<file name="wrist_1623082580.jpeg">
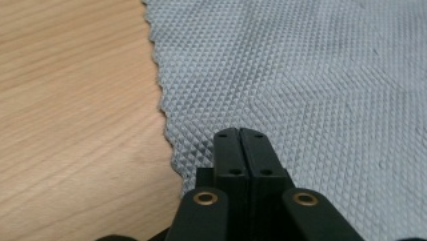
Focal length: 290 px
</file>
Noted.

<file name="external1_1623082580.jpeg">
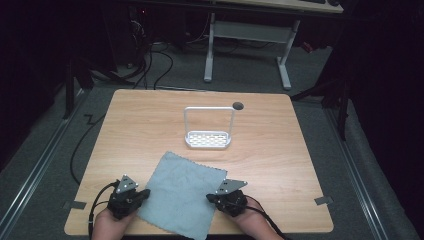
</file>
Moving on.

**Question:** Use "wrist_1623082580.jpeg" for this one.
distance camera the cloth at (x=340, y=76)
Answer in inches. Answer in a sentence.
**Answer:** From where the picture was taken, the cloth at (x=340, y=76) is about 7.2 inches away.

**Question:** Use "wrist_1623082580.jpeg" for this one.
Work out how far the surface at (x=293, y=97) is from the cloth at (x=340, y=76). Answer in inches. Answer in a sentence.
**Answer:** The distance from the surface at (x=293, y=97) to the cloth at (x=340, y=76) is 1.6 inches.

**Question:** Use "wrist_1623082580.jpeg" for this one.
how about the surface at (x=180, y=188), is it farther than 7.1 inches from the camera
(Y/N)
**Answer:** N

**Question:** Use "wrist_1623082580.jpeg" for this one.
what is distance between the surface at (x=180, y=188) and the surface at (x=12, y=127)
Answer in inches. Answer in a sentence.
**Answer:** A straight line from the surface at (x=180, y=188) to the surface at (x=12, y=127) would be 3.4 inches long.

